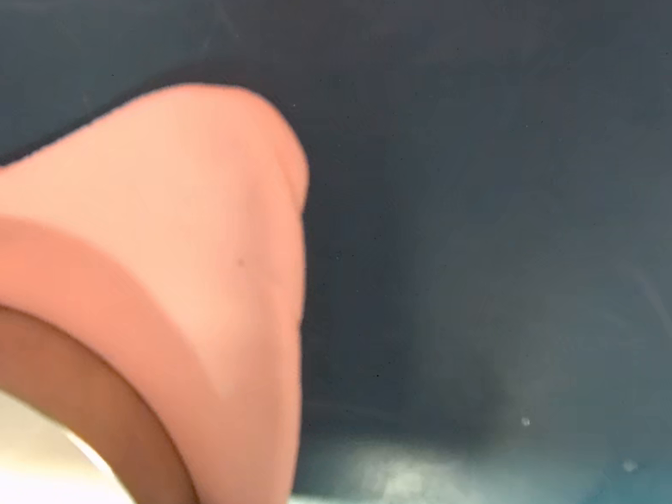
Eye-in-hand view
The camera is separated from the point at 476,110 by nine centimetres.
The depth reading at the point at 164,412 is nine centimetres.
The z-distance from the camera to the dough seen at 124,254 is nine centimetres.
